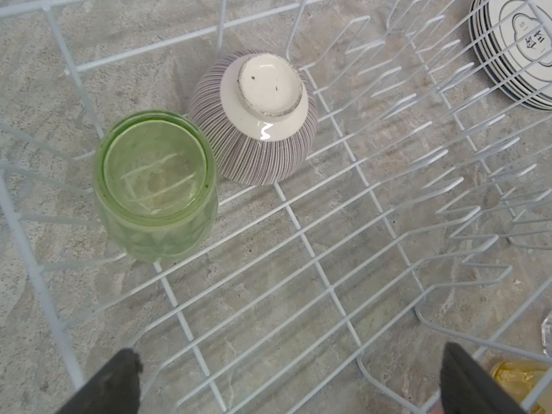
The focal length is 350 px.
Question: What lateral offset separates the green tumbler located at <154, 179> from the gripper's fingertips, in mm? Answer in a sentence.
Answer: The arm's lateral step to align the jaws with the green tumbler located at <154, 179> is 67 mm to the left.

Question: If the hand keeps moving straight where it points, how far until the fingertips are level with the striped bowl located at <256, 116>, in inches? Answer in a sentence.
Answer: Measured along the approach axis, the fingertips are short of the striped bowl located at <256, 116> by 7.1 in.

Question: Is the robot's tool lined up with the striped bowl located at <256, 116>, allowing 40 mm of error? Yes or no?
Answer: yes

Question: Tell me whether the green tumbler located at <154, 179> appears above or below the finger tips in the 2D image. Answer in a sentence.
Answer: The green tumbler located at <154, 179> appears above the finger tips in the 2D image.

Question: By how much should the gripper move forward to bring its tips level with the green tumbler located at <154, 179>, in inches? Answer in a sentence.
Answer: Measured along the approach axis, the fingertips are short of the green tumbler located at <154, 179> by 4.1 in.

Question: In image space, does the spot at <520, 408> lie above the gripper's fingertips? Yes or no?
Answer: No.

